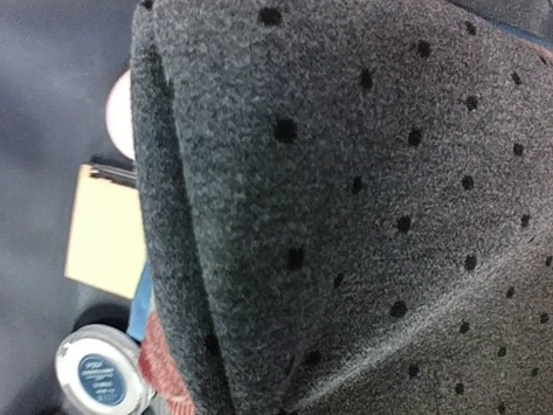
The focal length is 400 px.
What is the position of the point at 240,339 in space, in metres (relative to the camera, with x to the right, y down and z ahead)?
(-0.007, 0.025, 0.074)

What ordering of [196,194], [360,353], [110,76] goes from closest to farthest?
[196,194] → [360,353] → [110,76]

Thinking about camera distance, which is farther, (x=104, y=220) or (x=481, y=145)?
(x=104, y=220)

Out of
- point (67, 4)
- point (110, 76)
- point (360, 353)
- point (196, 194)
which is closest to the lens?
point (196, 194)

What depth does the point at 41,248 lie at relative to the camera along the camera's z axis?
0.194 metres

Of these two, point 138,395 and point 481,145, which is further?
point 138,395

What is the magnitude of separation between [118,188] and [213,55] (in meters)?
0.147

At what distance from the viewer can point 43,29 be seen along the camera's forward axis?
162 millimetres

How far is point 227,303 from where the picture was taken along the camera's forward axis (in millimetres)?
75

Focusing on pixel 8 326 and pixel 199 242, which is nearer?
pixel 199 242

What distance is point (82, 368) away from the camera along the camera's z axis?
205 mm

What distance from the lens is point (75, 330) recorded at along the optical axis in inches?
8.74

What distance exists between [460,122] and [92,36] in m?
0.178

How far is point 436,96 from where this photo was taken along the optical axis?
0.104m

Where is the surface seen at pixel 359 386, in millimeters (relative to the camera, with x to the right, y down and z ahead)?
(23, 48, 101)

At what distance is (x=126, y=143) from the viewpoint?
196 millimetres

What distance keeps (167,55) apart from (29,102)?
14.0 centimetres

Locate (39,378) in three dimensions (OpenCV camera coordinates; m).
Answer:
(-0.149, 0.108, 0.208)

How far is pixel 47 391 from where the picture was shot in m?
0.216

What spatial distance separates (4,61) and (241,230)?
0.160m

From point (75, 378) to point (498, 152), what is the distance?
0.244m

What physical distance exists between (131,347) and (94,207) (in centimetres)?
8.1

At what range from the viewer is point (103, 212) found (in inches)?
7.97
